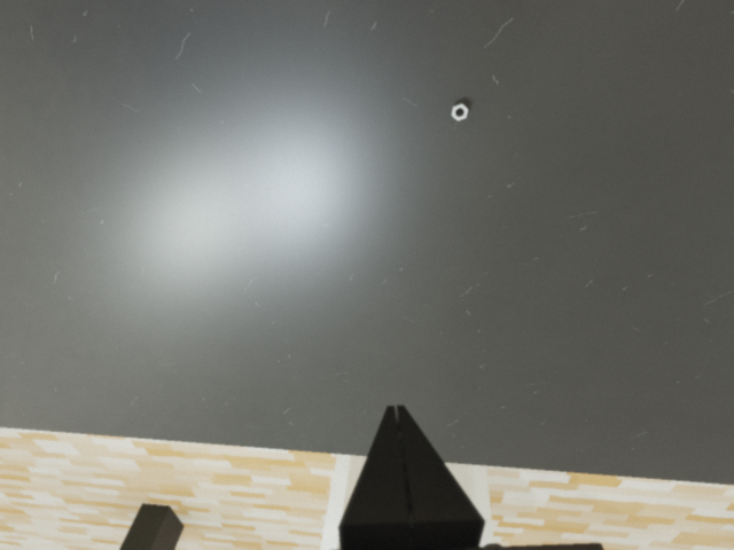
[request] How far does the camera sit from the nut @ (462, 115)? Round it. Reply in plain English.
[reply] The picture puts the nut @ (462, 115) at a depth of 30 cm.
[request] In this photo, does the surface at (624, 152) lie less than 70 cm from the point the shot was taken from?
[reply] Yes
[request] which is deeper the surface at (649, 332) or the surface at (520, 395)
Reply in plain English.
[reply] Given the surface at (649, 332) and the surface at (520, 395), the farther one from the lens is the surface at (520, 395).
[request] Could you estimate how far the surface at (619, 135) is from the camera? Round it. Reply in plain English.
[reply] The camera sees the surface at (619, 135) at a depth of 30 cm.
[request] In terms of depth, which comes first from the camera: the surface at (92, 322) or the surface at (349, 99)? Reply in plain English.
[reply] Between the surface at (92, 322) and the surface at (349, 99), the one more in the foreground is the surface at (349, 99).
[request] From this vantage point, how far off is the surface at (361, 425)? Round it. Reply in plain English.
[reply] The surface at (361, 425) has a depth from the camera of 55 cm.
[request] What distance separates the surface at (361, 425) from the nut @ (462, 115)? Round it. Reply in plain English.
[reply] The real-world distance between the surface at (361, 425) and the nut @ (462, 115) is approximately 39 cm.
